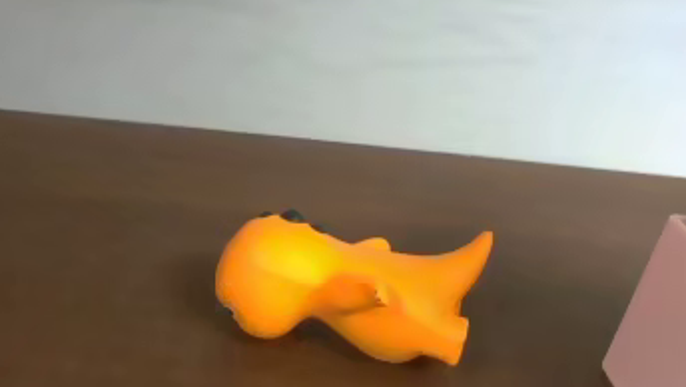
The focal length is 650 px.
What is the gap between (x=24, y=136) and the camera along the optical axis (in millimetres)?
562

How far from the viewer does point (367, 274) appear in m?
0.332

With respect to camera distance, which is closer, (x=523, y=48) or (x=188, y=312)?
(x=188, y=312)

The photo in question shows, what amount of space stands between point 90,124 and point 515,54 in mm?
390

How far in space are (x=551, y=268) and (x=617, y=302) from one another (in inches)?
1.98

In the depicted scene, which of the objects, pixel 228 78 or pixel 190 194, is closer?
pixel 190 194

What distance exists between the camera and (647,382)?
0.337 m

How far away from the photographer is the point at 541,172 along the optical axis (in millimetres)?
619

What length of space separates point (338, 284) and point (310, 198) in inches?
7.72

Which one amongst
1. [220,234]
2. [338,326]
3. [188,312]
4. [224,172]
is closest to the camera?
[338,326]

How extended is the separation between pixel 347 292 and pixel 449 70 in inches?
12.88

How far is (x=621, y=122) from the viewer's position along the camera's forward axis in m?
0.621

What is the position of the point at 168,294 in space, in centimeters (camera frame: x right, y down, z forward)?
(-10.8, 6.2, 39.0)

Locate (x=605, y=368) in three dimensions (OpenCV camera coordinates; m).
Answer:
(0.153, 0.102, 0.376)

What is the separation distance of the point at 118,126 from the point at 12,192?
148mm

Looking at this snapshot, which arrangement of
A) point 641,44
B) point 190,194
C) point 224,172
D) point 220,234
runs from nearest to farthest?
point 220,234
point 190,194
point 224,172
point 641,44

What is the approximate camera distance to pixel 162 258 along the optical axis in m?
0.425

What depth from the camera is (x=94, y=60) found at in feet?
1.945

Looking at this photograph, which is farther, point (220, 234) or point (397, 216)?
point (397, 216)

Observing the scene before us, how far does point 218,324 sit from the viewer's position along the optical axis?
0.371 m

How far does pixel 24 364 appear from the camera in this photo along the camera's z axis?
32.4 centimetres

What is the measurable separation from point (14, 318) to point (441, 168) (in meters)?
0.380

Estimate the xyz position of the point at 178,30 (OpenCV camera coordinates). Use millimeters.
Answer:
(-146, -142, 582)
